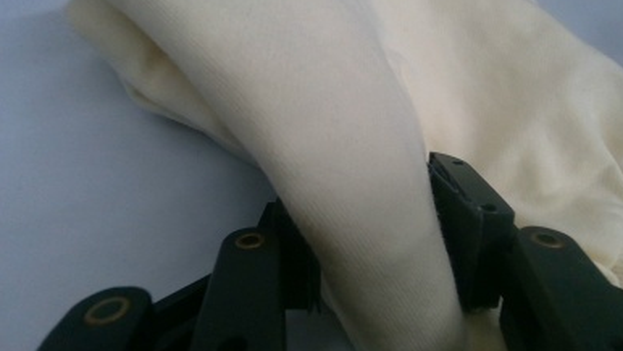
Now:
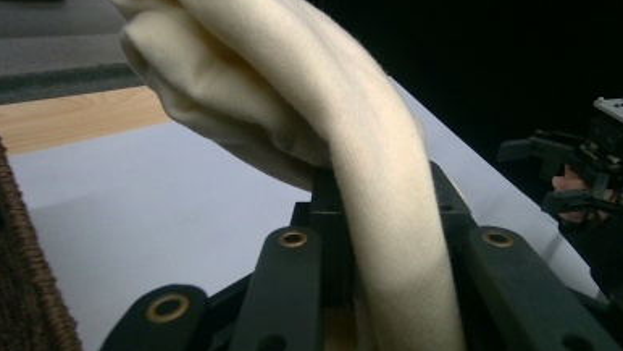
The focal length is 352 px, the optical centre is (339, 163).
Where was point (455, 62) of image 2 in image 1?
out of view
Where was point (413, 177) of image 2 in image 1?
moved
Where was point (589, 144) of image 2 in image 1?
out of view
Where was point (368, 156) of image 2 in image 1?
moved
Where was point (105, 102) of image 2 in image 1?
out of view
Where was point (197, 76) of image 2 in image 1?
moved
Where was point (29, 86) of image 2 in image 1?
out of view
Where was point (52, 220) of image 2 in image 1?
out of view
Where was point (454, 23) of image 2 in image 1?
out of view
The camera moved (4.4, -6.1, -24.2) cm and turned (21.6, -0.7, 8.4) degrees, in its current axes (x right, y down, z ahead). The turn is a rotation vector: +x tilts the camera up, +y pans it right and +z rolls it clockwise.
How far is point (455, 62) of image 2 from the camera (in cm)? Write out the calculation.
Match in image 1: out of view, so can't triangulate
Depth ~ 120.2 cm
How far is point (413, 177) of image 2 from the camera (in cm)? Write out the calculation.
Match in image 1: it moved, so can't triangulate
Depth ~ 7.3 cm
